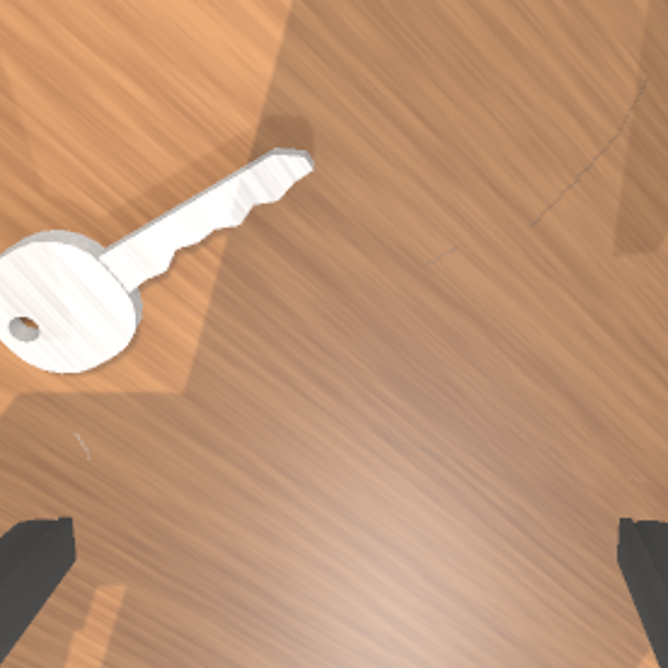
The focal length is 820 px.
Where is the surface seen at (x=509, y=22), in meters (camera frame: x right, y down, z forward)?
(0.020, -0.036, 0.092)

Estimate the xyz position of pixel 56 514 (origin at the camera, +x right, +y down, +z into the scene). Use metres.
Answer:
(-0.043, 0.028, 0.137)

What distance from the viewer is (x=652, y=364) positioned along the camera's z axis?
0.116 meters

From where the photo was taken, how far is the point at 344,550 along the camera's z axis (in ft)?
0.455

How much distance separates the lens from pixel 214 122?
0.330ft

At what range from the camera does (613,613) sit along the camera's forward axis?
14.4cm

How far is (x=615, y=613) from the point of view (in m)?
0.144

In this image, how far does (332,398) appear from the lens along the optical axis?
12.2cm

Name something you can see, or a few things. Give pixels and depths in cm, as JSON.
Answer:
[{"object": "key", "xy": [102, 281], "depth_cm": 10.9}]

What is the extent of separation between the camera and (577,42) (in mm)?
92

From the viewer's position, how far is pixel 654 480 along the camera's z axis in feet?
0.419
